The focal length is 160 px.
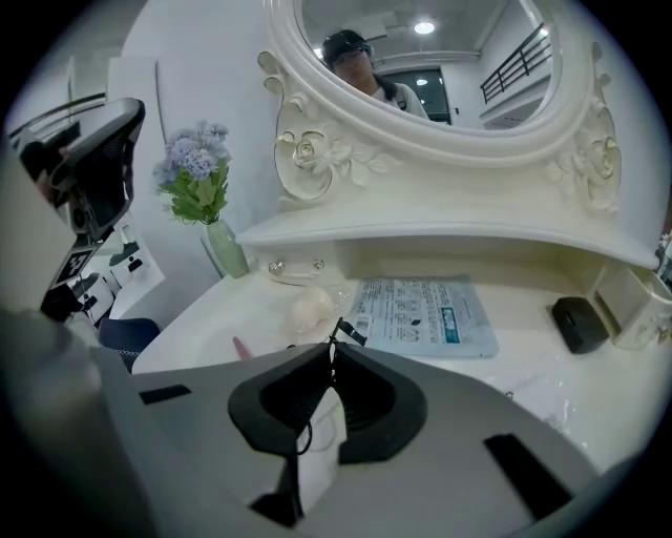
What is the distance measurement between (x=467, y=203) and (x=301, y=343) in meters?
0.279

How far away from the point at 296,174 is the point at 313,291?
22.1 centimetres

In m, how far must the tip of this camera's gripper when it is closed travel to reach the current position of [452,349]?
0.112

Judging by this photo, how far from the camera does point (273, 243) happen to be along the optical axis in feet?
0.637

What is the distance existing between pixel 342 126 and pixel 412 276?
0.241 m

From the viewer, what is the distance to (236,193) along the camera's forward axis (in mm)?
390

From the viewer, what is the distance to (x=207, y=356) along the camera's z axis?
6.12 inches

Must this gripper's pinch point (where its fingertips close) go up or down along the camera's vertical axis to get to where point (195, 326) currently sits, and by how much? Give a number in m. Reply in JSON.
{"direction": "down", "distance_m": 0.048}

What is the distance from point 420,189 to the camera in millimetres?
205

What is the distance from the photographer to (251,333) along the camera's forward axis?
18.1 centimetres

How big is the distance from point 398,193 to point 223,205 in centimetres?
32.1

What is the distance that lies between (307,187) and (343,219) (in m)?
0.135

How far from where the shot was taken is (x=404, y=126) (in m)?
0.158

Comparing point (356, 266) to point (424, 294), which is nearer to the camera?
point (424, 294)

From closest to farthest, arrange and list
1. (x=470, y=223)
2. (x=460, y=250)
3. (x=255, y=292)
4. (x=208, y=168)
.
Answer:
(x=470, y=223)
(x=208, y=168)
(x=460, y=250)
(x=255, y=292)

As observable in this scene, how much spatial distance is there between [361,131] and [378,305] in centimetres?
23.7

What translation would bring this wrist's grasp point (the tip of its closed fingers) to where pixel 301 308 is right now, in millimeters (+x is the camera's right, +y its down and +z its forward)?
(-29, -9, 51)

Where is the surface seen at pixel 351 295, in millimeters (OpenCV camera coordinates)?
(18, 39, 201)

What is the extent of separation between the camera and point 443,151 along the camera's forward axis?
0.157 metres

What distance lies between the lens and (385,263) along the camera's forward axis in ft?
0.787

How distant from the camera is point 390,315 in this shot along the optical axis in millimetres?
161

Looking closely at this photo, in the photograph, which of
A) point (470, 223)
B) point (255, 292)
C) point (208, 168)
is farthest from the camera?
point (255, 292)

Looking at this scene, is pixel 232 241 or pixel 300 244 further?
pixel 232 241

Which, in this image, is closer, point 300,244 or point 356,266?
point 300,244

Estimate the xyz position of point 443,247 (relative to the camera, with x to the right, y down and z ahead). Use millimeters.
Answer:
(171, -29, 226)

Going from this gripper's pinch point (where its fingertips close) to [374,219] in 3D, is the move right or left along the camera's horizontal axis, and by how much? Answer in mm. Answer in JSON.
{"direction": "right", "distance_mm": 47}

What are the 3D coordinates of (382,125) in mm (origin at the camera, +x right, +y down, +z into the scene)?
(61, -188, 167)
